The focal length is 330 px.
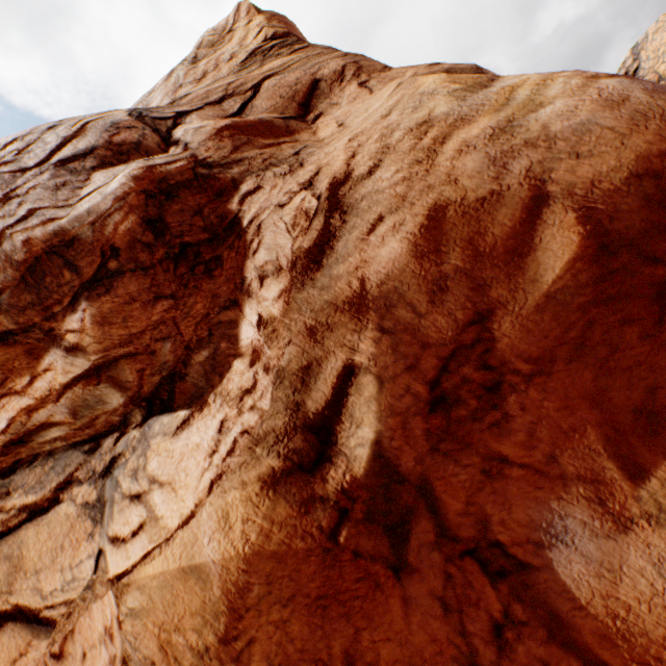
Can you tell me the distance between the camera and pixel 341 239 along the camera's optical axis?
5453mm

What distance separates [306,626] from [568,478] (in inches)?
148

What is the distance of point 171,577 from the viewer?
423cm

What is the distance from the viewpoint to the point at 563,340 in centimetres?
437

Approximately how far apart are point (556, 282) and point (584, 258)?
433 mm

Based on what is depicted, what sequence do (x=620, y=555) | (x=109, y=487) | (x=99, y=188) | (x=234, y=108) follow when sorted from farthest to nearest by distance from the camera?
(x=234, y=108) > (x=99, y=188) > (x=109, y=487) > (x=620, y=555)

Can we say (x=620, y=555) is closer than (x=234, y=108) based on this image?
Yes

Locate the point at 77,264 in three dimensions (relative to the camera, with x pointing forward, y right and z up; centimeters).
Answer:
(711, -546, 146)

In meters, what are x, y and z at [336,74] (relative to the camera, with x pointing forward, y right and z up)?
(9.73, 0.11, 7.55)

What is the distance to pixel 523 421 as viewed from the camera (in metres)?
4.50

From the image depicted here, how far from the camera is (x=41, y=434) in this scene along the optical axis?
22.2ft

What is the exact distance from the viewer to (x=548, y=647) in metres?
4.00

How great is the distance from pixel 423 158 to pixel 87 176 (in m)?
8.32

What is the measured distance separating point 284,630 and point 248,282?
5.10 meters

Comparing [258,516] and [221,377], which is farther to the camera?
[221,377]

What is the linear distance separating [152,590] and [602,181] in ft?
25.6

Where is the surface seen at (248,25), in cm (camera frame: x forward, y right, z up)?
(1473, -375, 1361)

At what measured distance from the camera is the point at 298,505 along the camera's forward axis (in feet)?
14.8

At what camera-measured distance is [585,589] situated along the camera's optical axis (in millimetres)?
4047

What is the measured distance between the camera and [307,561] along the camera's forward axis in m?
4.18

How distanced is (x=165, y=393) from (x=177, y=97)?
470 inches

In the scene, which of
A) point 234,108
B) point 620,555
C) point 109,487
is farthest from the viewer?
point 234,108
